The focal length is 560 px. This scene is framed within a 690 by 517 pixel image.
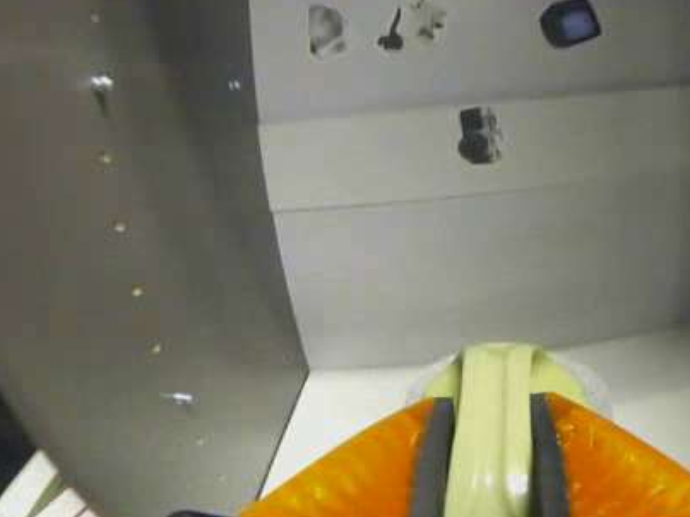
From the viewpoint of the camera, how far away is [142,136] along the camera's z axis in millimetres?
240

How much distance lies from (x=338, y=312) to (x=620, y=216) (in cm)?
24.9

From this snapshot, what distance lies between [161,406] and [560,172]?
1.091ft

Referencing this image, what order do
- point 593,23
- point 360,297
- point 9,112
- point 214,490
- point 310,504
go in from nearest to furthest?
point 310,504 < point 9,112 < point 214,490 < point 593,23 < point 360,297

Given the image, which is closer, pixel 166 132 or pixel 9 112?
pixel 9 112

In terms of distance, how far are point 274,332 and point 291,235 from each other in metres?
0.089

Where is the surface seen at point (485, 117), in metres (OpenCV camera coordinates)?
(0.104, -0.119, 0.385)

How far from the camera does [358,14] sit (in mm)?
370

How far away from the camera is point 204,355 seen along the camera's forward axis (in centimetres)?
28.7

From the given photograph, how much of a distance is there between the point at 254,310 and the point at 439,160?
0.185 m

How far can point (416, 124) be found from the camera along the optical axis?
1.291ft

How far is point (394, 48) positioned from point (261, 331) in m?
0.251

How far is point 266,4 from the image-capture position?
376mm

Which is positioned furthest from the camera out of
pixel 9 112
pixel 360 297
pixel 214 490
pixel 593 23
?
pixel 360 297

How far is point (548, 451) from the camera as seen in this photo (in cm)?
10.7

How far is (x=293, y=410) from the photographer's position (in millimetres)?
424

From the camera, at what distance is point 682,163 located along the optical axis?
373 millimetres

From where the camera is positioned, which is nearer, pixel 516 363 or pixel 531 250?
pixel 516 363

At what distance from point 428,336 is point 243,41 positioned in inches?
12.00

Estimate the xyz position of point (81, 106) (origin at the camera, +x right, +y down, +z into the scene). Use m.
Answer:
(-0.107, -0.059, 0.192)

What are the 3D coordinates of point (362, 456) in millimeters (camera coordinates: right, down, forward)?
(1, 51, 118)

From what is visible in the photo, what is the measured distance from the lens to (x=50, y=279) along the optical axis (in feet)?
0.572

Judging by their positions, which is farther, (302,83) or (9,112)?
(302,83)
